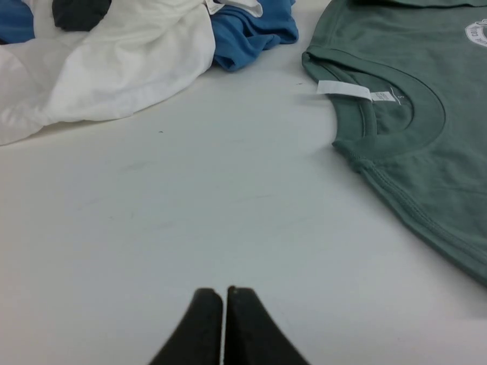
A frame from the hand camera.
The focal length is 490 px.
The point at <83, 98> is 2 centimeters above the tabletop.
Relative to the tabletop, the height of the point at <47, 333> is 0 centimeters.
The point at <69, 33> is 3 centimeters above the tabletop.
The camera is 22 centimeters above the tabletop.
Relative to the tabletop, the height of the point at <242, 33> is 2 centimeters.
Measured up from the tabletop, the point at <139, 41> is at 4 centimeters.
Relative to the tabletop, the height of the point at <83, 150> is 0 centimeters.
